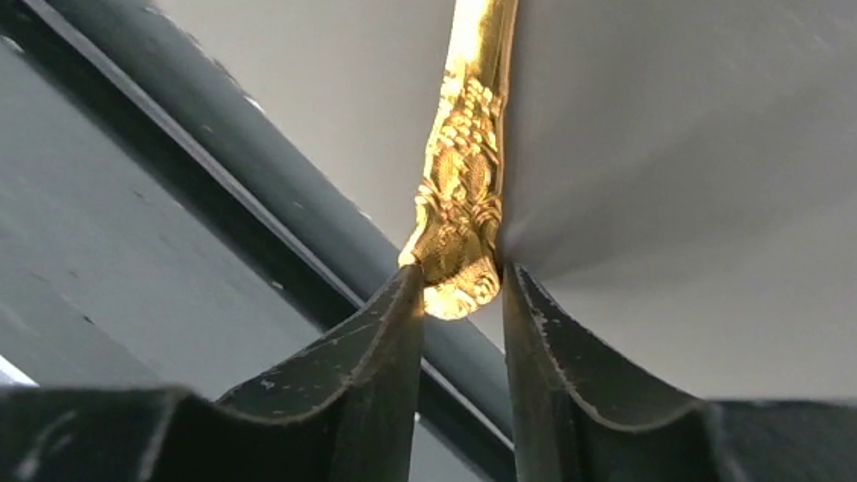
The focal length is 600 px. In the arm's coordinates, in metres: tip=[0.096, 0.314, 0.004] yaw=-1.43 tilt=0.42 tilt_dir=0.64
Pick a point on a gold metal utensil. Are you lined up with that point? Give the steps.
Gold metal utensil: pixel (452, 242)
Where the gripper would land: (462, 266)
Error right in the picture ≈ -0.001 m
Error up in the picture ≈ 0.011 m
Picture right, in the arm's axes = (cos(yaw), sin(yaw)) = (cos(-1.43), sin(-1.43)) = (0.140, -0.990)
Picture up, in the arm's axes = (-sin(yaw), cos(yaw)) = (0.990, 0.140)
Move = error right × picture right + error up × picture up = -0.001 × (0.140, -0.990) + 0.011 × (0.990, 0.140) = (0.011, 0.003) m
Goal = tip + move = (0.096, 0.314) + (0.011, 0.003) = (0.107, 0.317) m
Distance to move = √(0.011² + 0.003²) = 0.011 m
Lined up (within 0.02 m)? 0.011 < 0.02, so yes
